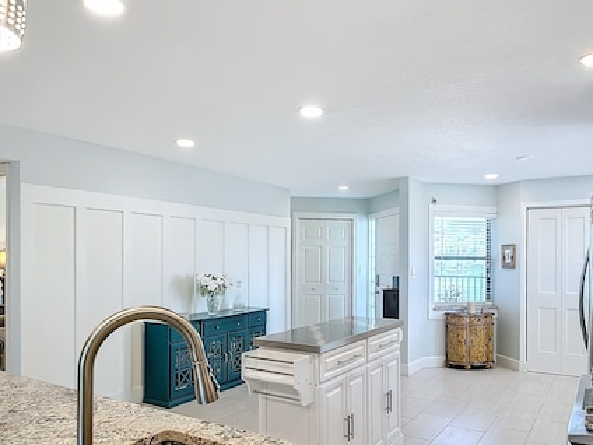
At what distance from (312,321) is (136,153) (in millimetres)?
4297

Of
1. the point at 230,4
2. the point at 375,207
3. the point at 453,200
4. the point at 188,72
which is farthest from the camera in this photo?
the point at 375,207

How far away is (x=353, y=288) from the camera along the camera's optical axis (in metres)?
7.74

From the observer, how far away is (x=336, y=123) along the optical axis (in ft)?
12.0

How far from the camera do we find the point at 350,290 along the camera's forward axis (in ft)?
25.4

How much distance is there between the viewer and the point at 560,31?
2174 mm

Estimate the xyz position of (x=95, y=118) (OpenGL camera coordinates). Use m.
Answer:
(-1.43, 0.74, -3.61)

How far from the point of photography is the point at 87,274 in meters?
4.33

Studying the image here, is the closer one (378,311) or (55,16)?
(55,16)

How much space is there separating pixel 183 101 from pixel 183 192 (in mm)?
2154

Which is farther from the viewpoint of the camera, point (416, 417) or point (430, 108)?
point (416, 417)

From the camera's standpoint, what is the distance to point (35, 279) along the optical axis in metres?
3.94

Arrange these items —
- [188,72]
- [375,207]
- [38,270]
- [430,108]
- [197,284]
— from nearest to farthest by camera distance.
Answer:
[188,72]
[430,108]
[38,270]
[197,284]
[375,207]

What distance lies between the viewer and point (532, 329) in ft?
19.2

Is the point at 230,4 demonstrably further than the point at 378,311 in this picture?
No

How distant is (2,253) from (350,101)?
473 centimetres

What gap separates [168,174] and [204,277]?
3.76 feet

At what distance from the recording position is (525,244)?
6.00 meters

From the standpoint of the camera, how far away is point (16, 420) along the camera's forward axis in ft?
4.58

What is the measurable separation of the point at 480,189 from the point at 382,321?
11.6ft

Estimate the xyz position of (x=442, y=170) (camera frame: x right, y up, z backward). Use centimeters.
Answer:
(165, 58, -544)

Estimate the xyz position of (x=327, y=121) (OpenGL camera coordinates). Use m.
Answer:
(0.23, 0.73, -3.58)

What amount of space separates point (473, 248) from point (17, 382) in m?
5.78
